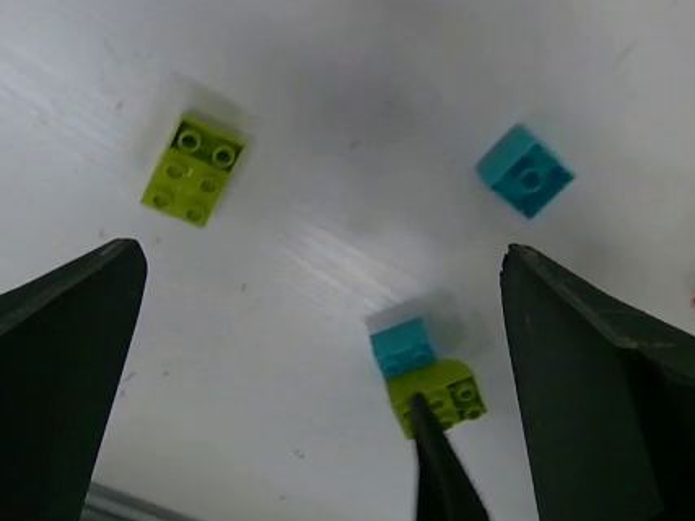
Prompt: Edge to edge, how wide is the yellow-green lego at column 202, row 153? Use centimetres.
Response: 3.1

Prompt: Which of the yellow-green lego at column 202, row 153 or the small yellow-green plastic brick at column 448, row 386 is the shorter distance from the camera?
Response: yellow-green lego

